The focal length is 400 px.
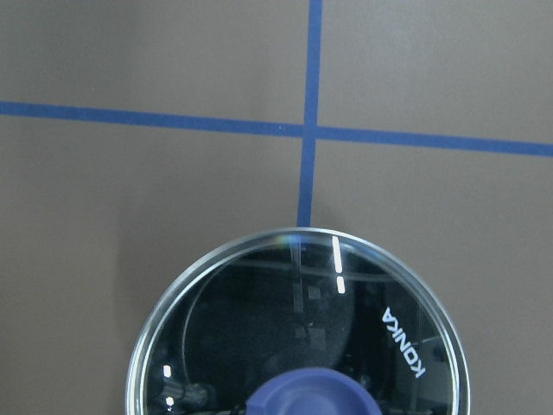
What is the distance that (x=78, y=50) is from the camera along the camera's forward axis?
0.296m

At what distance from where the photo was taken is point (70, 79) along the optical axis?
0.295 meters

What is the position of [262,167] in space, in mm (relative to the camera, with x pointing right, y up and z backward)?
(-11, 31, -298)

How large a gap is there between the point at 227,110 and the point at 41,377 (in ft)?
0.770

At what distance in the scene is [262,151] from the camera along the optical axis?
0.298 m

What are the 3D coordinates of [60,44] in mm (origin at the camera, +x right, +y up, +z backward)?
(-160, 122, -296)

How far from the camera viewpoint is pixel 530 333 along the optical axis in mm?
300

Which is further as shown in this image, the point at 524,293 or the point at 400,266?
the point at 524,293

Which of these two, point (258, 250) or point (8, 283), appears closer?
point (258, 250)

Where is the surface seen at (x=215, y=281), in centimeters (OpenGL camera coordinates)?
(-3.3, -3.9, -21.7)

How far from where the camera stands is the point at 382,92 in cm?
30.3

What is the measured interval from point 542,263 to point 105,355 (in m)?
0.330

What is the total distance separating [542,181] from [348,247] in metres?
0.192

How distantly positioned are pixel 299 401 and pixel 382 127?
21.0 centimetres

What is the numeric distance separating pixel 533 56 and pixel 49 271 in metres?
0.397

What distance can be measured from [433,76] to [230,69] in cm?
15.4

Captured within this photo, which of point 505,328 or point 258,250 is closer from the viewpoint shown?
point 258,250

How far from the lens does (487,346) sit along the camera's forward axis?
0.298 m

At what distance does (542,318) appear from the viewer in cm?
30.0

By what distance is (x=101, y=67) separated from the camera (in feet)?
0.972

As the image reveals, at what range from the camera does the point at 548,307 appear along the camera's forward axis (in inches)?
11.85
